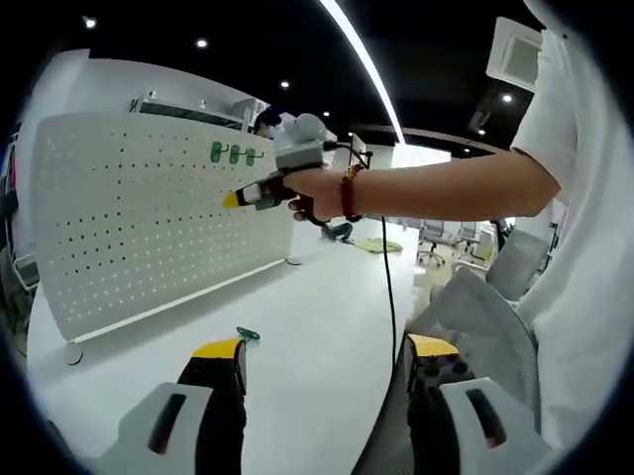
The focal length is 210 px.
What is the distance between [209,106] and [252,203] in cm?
319.8

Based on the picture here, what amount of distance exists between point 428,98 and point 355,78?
1.39 m

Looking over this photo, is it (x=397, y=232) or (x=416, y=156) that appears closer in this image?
(x=397, y=232)

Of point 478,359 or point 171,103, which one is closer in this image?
point 478,359

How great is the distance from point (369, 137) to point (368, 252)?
5.37 m

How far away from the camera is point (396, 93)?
293.6 centimetres

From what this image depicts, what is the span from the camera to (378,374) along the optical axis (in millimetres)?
275

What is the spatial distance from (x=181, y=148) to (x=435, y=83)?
3674mm

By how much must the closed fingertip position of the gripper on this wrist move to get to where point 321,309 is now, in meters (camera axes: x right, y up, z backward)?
(0.001, -0.098, -0.326)

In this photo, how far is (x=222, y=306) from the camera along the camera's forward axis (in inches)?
15.58

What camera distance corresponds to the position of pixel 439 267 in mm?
3327

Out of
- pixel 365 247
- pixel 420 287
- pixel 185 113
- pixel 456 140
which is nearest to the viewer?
pixel 365 247

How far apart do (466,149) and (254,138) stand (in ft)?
20.26

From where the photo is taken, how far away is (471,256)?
3963 mm

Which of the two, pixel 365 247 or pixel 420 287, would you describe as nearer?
pixel 365 247

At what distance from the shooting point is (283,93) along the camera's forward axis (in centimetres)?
346.2

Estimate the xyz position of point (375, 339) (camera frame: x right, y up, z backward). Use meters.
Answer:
(0.103, -0.186, -0.361)

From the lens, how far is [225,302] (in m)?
0.41

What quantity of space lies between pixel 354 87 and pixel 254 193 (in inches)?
156.12

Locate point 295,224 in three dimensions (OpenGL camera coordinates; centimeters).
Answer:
(-16.8, 11.7, -133.1)

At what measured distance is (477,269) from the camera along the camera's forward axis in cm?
118.3

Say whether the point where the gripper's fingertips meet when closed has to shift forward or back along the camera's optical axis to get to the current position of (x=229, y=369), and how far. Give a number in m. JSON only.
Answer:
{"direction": "back", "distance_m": 0.053}

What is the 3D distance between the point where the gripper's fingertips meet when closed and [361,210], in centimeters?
15.3

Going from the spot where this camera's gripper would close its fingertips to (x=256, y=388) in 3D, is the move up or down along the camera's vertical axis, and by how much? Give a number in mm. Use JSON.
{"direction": "down", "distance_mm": 148}

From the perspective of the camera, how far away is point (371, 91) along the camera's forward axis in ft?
10.05

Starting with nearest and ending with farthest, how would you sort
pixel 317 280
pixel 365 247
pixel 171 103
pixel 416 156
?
1. pixel 317 280
2. pixel 365 247
3. pixel 171 103
4. pixel 416 156

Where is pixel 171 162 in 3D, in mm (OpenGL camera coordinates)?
(-271, 144, -287)
